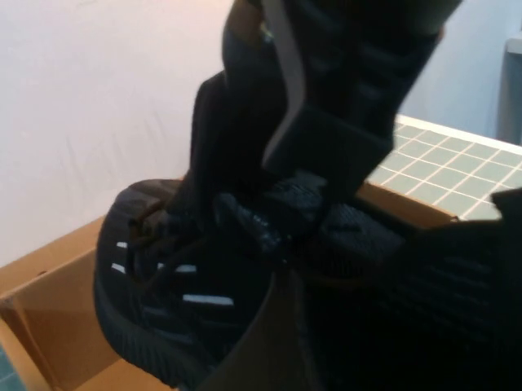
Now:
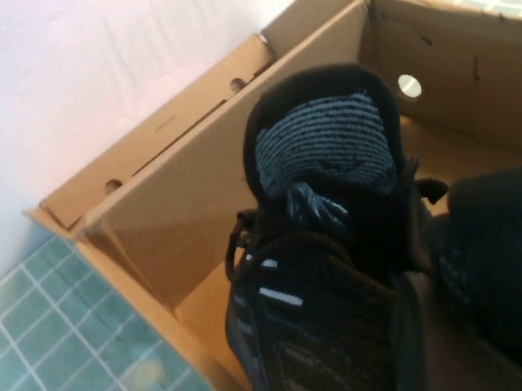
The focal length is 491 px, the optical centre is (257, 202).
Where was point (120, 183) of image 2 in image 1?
[51, 275]
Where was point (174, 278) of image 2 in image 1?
[73, 365]
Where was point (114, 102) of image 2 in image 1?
[63, 203]
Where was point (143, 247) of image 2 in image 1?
[47, 328]
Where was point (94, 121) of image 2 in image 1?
[40, 217]
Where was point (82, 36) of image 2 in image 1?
[46, 147]
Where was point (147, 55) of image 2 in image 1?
[100, 170]
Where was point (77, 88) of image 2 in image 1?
[32, 187]
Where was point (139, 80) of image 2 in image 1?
[89, 188]
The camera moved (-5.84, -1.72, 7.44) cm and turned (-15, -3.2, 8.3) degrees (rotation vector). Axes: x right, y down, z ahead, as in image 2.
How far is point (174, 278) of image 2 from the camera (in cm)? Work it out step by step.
In image 1: (73, 365)
Lens distortion: small
Without the rotation = (73, 365) rotated by (15, 3.2, -8.3) degrees = (127, 250)
Shift in x = 127 - 174 = -47 px
Pixels from centre = 127 - 257 = -130 px
Depth = (focal length * move right - pixels from centre * move ahead) / shift = (491 * (-5.84) - (-130) * 7.44) / (-47) = (-2867.44 - (-967.2)) / (-47) = -1900.24 / (-47) = 40.4 cm
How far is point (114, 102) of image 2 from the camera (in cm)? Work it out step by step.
In image 1: (63, 203)
Lens distortion: small
Without the rotation = (63, 203) rotated by (15, 3.2, -8.3) degrees = (82, 100)
Shift in x = 82 - 114 = -32 px
Pixels from centre = 82 - 257 = -175 px
Depth = (focal length * move right - pixels from centre * move ahead) / shift = (491 * (-5.84) - (-175) * 7.44) / (-32) = (-2867.44 - (-1302)) / (-32) = -1565.44 / (-32) = 48.9 cm
